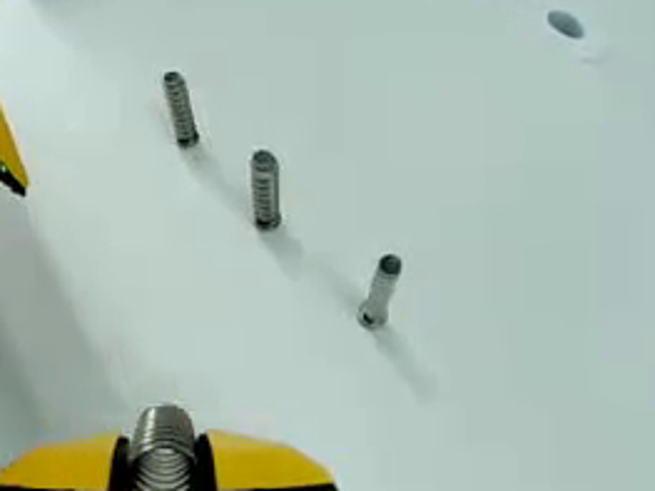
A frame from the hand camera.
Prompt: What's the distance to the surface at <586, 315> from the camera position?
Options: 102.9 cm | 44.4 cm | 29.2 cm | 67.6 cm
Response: 29.2 cm

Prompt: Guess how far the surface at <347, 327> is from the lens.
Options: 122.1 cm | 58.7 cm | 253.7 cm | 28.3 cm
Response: 28.3 cm

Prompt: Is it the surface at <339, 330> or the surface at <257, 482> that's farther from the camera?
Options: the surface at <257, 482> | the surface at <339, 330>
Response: the surface at <339, 330>

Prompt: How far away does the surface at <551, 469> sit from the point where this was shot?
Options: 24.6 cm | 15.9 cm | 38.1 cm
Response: 24.6 cm

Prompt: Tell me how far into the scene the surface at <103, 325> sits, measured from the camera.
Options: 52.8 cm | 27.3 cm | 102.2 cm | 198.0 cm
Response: 27.3 cm

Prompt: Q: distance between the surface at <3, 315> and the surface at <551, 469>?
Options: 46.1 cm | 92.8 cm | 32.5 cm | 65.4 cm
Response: 32.5 cm

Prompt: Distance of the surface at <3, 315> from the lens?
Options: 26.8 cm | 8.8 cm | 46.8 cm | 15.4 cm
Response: 26.8 cm

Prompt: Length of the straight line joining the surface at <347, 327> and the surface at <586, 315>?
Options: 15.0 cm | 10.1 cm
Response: 15.0 cm

